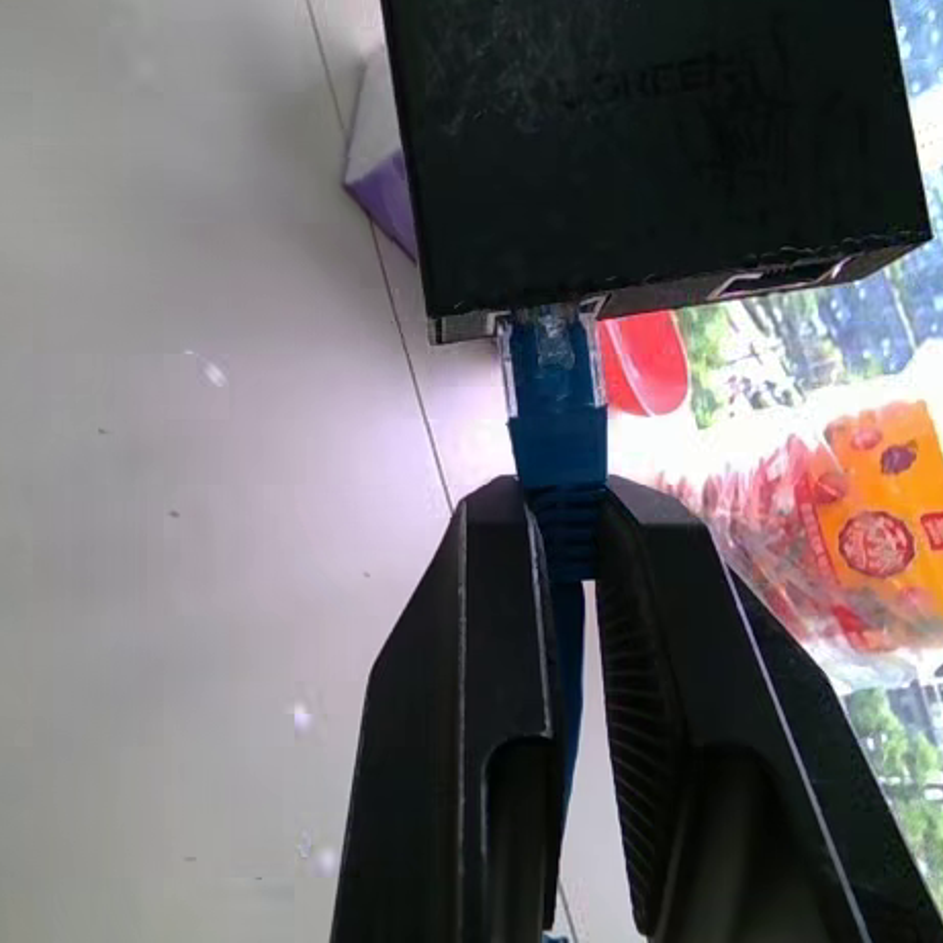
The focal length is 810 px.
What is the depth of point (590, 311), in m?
0.09
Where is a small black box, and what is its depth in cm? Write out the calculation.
Position in the image: (645, 136)
Edges: (406, 152), (900, 79)
Span in pixels = √((900 − 406)² + (152 − 79)²) = 499 px
True span ≈ 5.2 cm
Depth = focal length × true span ÷ span in pixels = 810 × 5.2 ÷ 499 = 8.4 cm
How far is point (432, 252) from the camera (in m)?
0.09
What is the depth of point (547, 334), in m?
0.09
